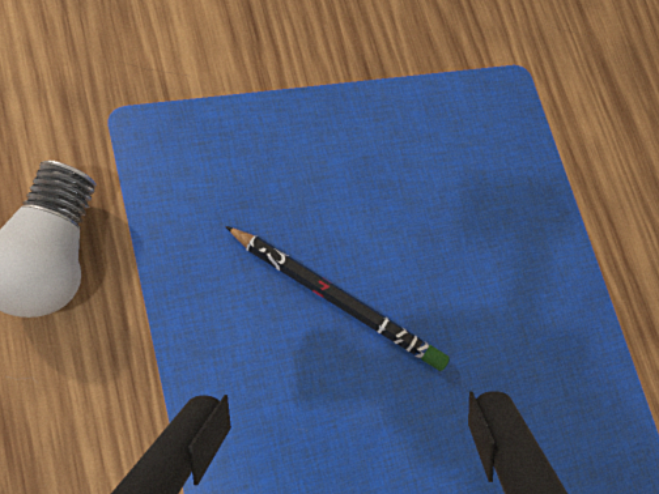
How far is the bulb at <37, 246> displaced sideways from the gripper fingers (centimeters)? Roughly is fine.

left 14

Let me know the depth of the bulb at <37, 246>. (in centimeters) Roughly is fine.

22

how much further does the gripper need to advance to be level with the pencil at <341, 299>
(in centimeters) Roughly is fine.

13

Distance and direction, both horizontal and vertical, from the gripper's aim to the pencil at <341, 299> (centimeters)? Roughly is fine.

left 1, then up 0

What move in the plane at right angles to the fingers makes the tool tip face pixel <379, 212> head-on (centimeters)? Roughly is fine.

right 1, then up 5

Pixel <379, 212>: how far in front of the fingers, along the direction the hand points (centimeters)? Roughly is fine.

17

